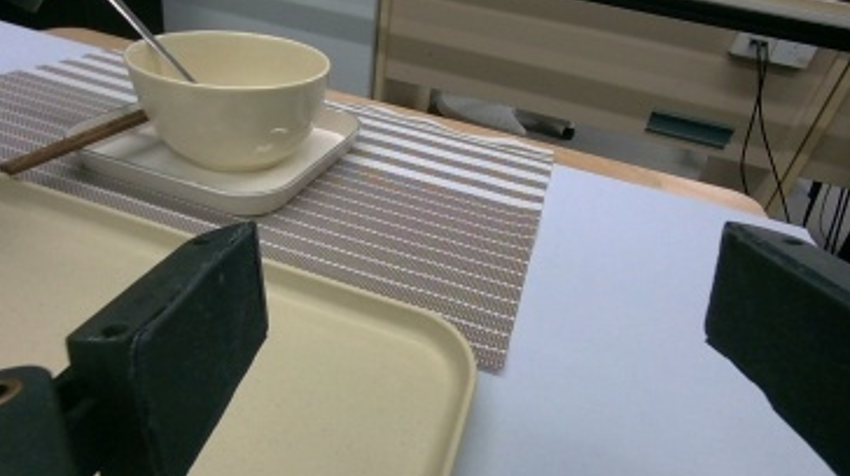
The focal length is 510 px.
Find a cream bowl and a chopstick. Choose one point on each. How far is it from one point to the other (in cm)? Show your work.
Cream bowl: pixel (232, 122), depth ~ 28.5 cm
Chopstick: pixel (12, 166), depth ~ 26.5 cm
Offset across the image ~ 11.2 cm
Depth offset = 28.5 - 26.5 = 2.0 cm
Straight-line distance = sqrt(offset across the image**2 + depth offset**2) = sqrt(11.2**2 + 2.0**2) = 11.4 cm
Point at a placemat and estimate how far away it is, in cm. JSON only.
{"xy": [412, 222], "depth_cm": 31.1}
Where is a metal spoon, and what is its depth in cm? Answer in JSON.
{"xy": [134, 19], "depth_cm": 32.1}
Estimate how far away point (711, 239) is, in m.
0.349
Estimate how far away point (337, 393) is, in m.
0.195
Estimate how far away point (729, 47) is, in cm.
122.3
